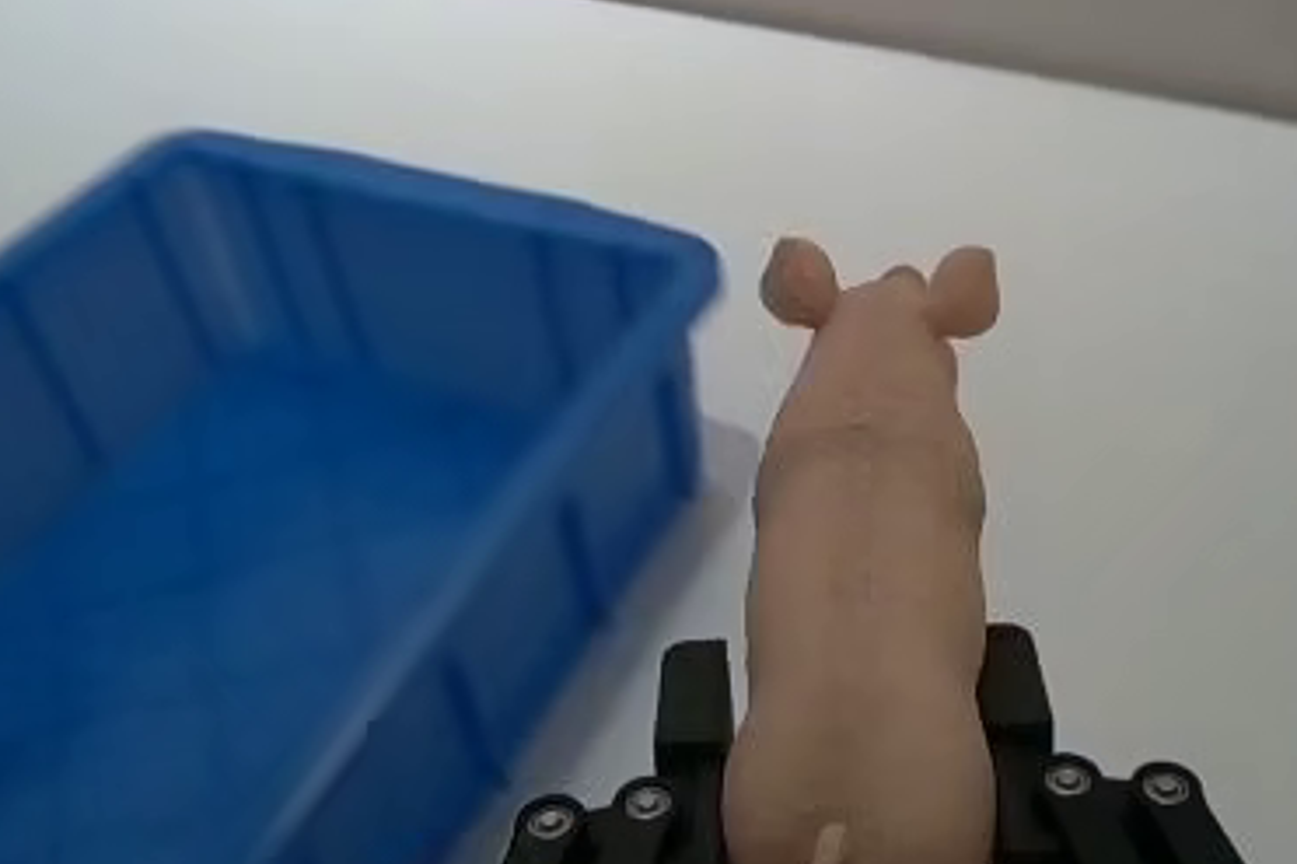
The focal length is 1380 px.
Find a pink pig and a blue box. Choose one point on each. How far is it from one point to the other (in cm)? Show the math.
Pink pig: at (858, 799), depth: about 14.3 cm
Blue box: at (159, 592), depth: about 35.2 cm
Gap across the image: about 17.3 cm
Depth gap = 35.2 - 14.3 = 20.9 cm
Total distance = sqrt(gap across the image^2 + depth gap^2) = sqrt(17.3^2 + 20.9^2) = 27.1 cm
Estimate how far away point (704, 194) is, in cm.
49.1
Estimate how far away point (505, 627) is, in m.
0.290
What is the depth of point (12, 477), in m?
0.357
